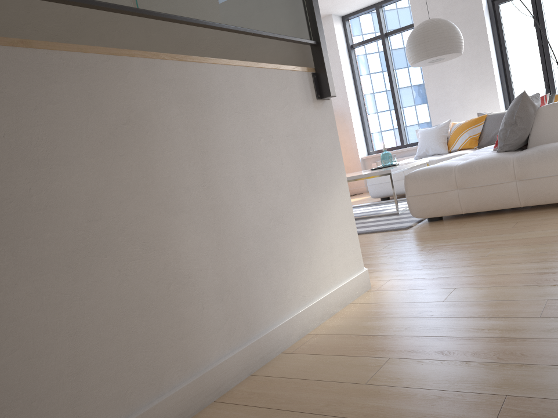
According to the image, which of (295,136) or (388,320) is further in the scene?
(295,136)

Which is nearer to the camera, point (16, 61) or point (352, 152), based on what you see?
point (16, 61)

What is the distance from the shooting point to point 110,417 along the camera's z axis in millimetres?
1272

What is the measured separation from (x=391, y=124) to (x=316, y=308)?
7.10m

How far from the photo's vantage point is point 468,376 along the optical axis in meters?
1.36

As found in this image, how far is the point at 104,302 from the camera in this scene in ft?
4.26

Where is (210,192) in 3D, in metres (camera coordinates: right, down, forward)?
(-0.22, -0.05, 1.66)

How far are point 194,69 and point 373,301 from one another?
123 centimetres

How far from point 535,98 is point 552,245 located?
1.91 metres

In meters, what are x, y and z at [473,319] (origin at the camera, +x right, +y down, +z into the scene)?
(0.67, 0.38, 1.76)

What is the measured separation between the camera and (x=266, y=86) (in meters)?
1.98

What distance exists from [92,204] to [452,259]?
197cm

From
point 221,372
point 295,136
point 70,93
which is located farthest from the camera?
point 295,136

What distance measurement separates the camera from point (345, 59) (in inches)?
341

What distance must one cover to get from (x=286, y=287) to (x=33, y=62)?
1.13 metres

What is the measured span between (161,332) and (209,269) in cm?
26

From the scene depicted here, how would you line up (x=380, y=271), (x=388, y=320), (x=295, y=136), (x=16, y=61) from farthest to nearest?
(x=380, y=271)
(x=295, y=136)
(x=388, y=320)
(x=16, y=61)

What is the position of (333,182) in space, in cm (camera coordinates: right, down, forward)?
(25, -12, 231)

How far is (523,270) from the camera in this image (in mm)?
2220

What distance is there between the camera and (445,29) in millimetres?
5208

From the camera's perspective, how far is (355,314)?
209 centimetres

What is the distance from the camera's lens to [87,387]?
4.05 feet

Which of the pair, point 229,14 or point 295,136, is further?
point 295,136
